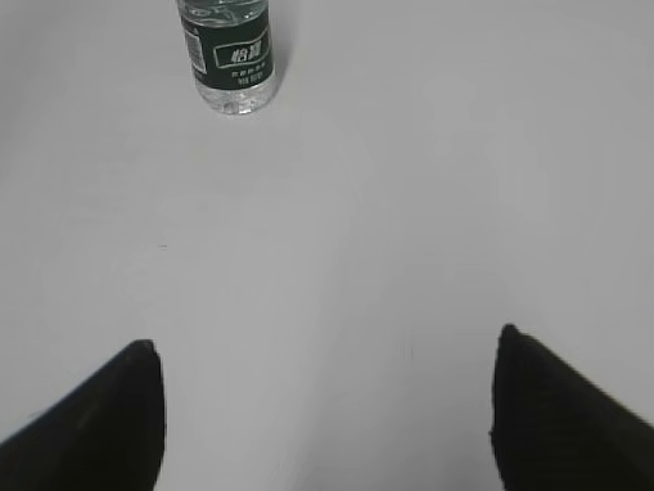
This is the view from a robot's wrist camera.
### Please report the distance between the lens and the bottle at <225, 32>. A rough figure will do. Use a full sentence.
The camera sees the bottle at <225, 32> at a depth of 417 millimeters.

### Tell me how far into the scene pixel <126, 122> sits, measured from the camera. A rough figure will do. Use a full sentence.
Pixel <126, 122> appears at a camera distance of 472 millimeters.

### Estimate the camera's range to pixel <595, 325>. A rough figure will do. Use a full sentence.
The distance from the camera to pixel <595, 325> comes out to 376 millimeters.

